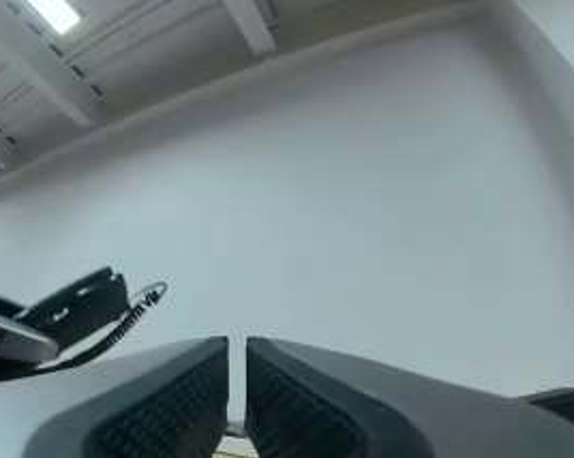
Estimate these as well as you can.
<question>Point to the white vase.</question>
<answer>I don't see the white vase anywhere in the frame.</answer>
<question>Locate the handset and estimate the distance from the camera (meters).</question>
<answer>(63,311), 0.28 m</answer>
